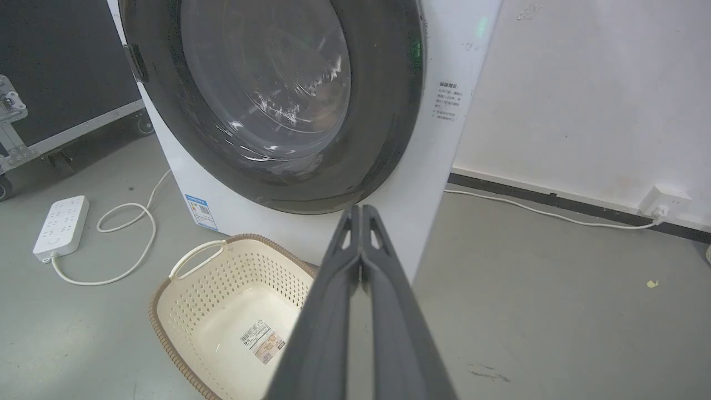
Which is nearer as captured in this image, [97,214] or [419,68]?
[419,68]

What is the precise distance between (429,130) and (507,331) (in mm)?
514

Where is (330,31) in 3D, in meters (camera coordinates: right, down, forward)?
(-0.031, -0.223, 0.359)

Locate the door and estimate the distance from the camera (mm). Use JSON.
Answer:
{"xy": [272, 94], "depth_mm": 475}

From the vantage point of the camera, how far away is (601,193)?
0.851m

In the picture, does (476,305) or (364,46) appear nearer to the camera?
(364,46)

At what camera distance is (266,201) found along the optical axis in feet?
1.669

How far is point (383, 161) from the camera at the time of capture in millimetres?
360

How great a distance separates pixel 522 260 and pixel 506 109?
1.457 ft

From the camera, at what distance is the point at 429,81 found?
33.5 cm

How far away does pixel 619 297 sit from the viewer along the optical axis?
2.186 ft

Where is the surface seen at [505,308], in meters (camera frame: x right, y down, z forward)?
(0.364, 0.264, 0.640)

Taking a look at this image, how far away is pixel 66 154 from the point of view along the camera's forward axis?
954 millimetres

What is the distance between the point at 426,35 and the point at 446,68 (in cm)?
4.4

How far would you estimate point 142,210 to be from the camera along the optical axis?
0.844 m

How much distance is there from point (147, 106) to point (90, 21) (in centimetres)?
72.1

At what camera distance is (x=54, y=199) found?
0.875 meters

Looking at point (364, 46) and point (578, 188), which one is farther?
point (578, 188)
